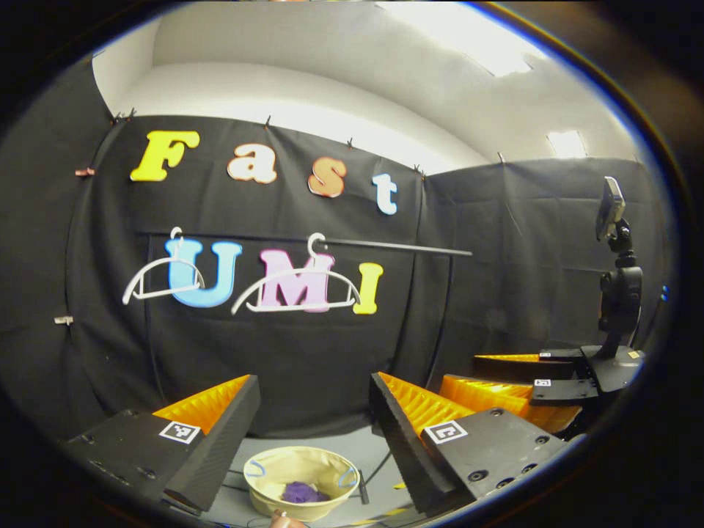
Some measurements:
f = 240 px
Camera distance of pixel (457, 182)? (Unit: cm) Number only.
116.1
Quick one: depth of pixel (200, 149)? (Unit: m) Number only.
0.805
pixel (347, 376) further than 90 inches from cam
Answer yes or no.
No
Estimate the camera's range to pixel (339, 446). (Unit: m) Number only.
1.054
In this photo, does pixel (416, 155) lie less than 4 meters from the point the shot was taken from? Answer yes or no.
Yes
